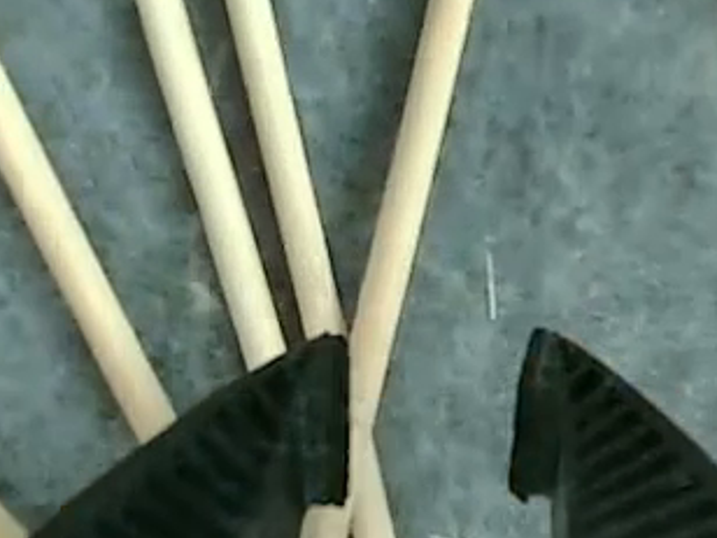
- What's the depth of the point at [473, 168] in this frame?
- Roughly 6.0 in
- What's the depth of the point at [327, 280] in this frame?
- Roughly 6.0 in
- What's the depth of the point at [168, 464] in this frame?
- Roughly 4.2 in
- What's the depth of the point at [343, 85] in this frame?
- Roughly 5.9 in
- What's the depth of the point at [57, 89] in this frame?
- Roughly 5.9 in
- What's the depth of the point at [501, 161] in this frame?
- Roughly 6.0 in
